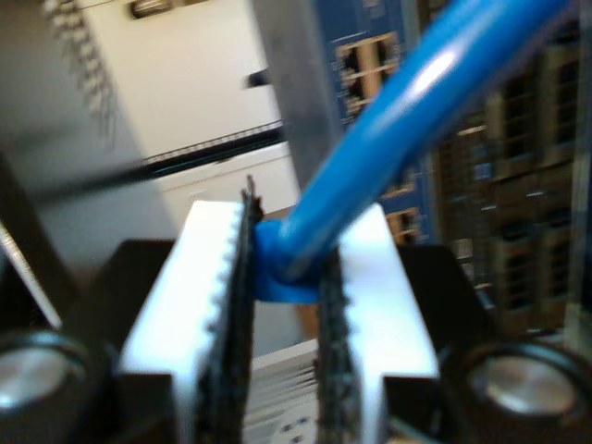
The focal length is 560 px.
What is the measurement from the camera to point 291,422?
3.162 m

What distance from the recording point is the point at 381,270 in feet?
0.283

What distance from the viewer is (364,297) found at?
0.262 ft

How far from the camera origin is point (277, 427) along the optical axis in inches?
123.73

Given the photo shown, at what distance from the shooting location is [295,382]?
129.26 inches
